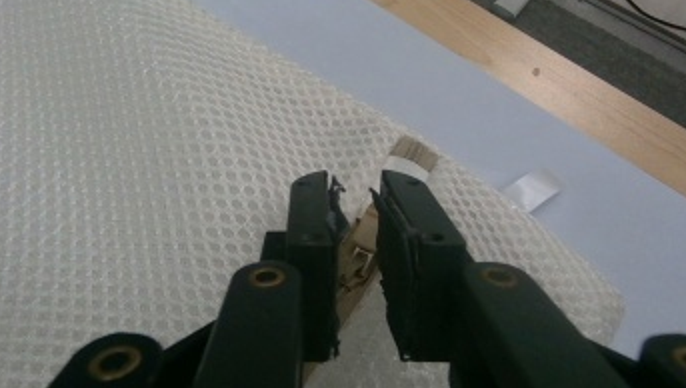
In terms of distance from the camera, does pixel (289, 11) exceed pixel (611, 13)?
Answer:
No.
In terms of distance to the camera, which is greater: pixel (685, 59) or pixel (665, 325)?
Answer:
Pixel (685, 59).
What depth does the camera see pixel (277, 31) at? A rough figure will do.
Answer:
~161 mm.
